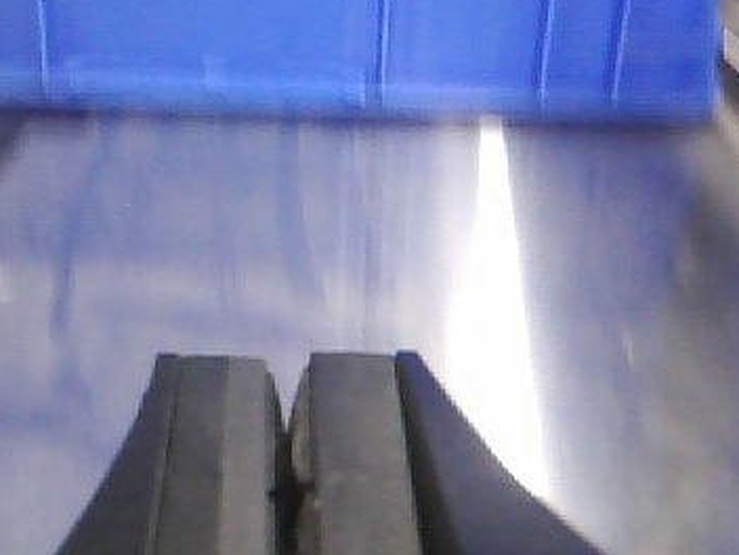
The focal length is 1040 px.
Between point [553, 284] and point [336, 507], the one that lies farther from the camera is point [553, 284].
Between point [679, 423] and point [511, 482], the one that lies farther from the camera is point [679, 423].
Between point [679, 43] and point [362, 503], the one that lies farther from the camera is point [679, 43].
The distance from the camera to point [330, 480] is 9 cm.
Between point [511, 482] and point [553, 284], the distance is 24 cm.
The real-world distance between point [679, 43] and point [336, 507] is approximately 37 cm.
